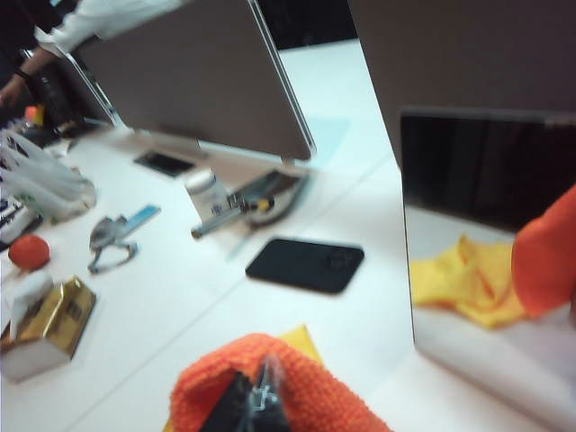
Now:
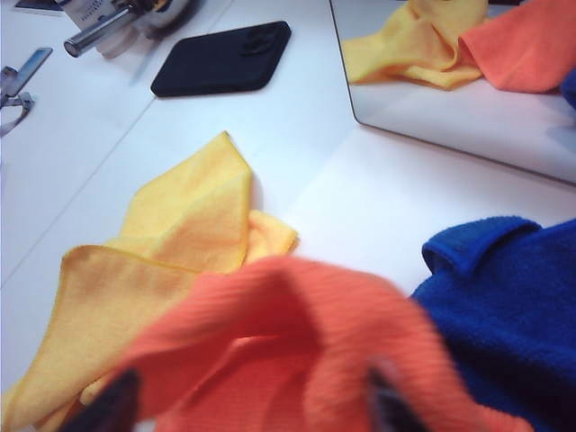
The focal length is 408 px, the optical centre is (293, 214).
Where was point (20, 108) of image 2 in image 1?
[125, 253]
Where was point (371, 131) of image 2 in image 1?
[425, 359]
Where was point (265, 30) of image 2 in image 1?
[345, 251]
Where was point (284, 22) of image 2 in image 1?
[361, 248]
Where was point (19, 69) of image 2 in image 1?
[128, 219]
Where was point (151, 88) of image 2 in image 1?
[246, 271]
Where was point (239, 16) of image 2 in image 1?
[323, 230]
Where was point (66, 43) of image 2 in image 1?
[193, 232]
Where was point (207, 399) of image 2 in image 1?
out of view
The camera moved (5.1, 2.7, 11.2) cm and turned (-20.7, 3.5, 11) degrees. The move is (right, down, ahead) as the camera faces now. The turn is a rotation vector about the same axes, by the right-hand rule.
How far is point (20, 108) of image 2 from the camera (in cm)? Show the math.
In image 1: (125, 253)
Lens distortion: small
Without the rotation = (125, 253) rotated by (20.7, -3.5, -11) degrees = (88, 139)
Parallax in x = 88 − 20 = 68 px
Pixels from centre = 88 − 293 = -205 px
Depth = (focal length × move right − pixels from centre × move ahead) ÷ parallax = (408 × 5.1 − (-205) × 11.2) ÷ 68 = (2080.8 − (-2296)) ÷ 68 = 4376.8 ÷ 68 = 64.4 cm
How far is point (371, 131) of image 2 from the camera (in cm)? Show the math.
In image 1: (425, 359)
Lens distortion: small
Without the rotation = (425, 359) rotated by (20.7, -3.5, -11) degrees = (402, 182)
Parallax in y = 182 − 131 = 51 px
Pixels from centre = 182 − 214 = -32 px
Depth = (focal length × move down − pixels from centre × move ahead) ÷ parallax = (408 × 2.7 − (-32) × 11.2) ÷ 51 = (1101.6 − (-358.4)) ÷ 51 = 1460 ÷ 51 = 28.6 cm
